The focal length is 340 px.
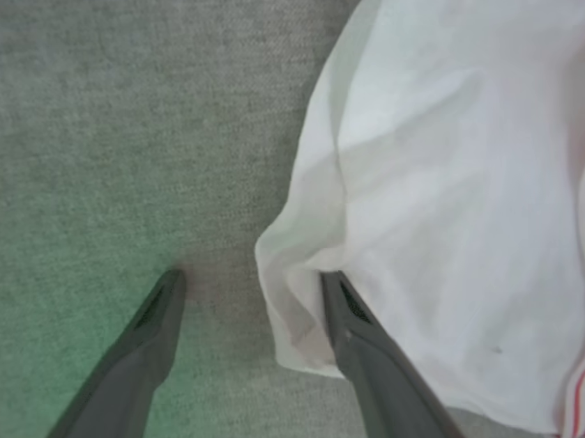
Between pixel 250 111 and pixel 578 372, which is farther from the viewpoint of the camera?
pixel 578 372

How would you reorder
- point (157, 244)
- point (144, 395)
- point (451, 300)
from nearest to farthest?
point (144, 395) < point (157, 244) < point (451, 300)

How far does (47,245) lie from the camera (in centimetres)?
8.2

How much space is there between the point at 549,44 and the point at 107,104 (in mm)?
123

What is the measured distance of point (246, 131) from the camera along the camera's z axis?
8.8cm

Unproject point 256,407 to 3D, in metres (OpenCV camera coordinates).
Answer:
(-0.011, 0.057, 0.103)

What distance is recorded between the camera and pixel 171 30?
0.081m

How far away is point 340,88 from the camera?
0.090 meters

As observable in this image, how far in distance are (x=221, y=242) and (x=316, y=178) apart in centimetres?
3.1

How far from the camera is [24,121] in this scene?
0.077 meters

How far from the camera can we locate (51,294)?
84 mm

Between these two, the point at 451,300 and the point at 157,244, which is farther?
the point at 451,300

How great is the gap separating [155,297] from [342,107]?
6.7 cm

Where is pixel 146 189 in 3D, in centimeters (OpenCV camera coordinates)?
(-3.7, -0.8, 8.5)

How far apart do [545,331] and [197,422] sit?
116 mm

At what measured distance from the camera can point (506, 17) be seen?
0.317 feet

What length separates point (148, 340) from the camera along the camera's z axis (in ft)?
0.232

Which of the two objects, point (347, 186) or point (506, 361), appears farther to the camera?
point (506, 361)

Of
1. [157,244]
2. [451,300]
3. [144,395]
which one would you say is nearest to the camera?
[144,395]

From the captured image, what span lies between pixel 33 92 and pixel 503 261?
0.140 metres

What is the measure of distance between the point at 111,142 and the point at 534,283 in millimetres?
133

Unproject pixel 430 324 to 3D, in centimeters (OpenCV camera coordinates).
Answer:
(4.1, 3.2, 10.7)

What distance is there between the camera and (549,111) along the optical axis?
0.108 meters
